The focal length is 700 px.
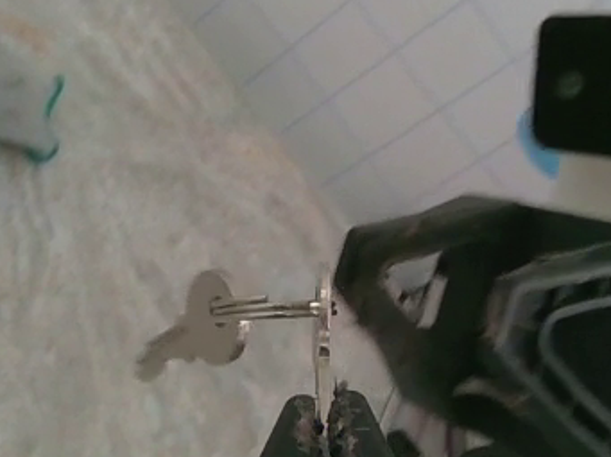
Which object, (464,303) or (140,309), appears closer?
(464,303)

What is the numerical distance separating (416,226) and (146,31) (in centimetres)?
48.1

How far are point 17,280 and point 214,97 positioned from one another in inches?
10.80

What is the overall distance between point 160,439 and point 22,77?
23.9 cm

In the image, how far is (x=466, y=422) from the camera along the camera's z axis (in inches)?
7.70

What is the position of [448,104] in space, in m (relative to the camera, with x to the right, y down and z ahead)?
(0.138, -0.119, 0.668)

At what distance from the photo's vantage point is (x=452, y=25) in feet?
2.078

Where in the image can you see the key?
[201, 323]

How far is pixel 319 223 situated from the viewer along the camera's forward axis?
0.648m

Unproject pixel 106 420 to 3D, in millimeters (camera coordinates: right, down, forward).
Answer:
(-112, 107, 400)

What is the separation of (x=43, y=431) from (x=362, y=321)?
0.272m

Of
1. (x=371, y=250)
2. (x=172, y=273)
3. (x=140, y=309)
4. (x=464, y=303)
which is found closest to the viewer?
(x=371, y=250)

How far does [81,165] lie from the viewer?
1.543 ft

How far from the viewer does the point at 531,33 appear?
612 mm

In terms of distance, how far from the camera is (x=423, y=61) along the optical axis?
0.658m

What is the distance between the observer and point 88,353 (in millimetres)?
411

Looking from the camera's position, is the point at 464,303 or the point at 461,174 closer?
the point at 464,303

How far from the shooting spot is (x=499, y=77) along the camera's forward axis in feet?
2.099
